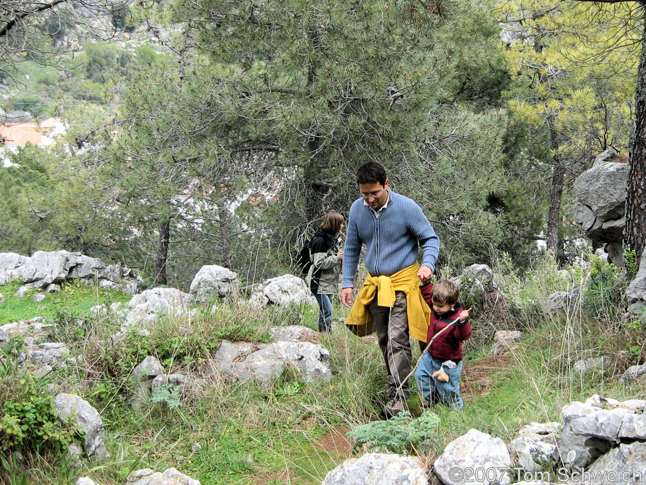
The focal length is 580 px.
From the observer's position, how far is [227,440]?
12.8ft

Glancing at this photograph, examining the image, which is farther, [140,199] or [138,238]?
[138,238]

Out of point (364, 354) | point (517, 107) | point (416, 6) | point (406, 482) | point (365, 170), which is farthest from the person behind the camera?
point (517, 107)

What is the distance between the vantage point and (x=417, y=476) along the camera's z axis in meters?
2.65

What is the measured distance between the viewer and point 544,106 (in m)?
13.0

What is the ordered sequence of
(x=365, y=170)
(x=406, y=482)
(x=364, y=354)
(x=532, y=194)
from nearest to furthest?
(x=406, y=482) < (x=365, y=170) < (x=364, y=354) < (x=532, y=194)

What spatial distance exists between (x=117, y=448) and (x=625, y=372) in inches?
135

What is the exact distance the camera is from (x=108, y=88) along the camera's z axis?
1584cm

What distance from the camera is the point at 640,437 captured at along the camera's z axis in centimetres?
237

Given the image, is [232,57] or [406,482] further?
[232,57]

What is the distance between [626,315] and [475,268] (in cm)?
172

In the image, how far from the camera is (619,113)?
41.0 feet

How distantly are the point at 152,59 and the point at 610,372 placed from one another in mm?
14675

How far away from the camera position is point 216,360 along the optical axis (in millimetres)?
4672

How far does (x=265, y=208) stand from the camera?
10.5 meters

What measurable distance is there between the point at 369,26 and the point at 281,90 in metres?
1.72

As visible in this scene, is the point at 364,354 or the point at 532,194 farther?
the point at 532,194

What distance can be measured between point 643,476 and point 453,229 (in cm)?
838

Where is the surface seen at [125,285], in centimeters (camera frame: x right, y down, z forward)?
(-459, 100, 1345)

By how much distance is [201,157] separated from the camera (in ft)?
30.1

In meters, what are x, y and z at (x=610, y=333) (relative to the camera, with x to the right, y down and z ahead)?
(2.20, 0.70, 4.43)

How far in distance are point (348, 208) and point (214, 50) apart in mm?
3380

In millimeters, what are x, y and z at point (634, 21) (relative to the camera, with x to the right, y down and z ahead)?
(3528, -2502, 6555)
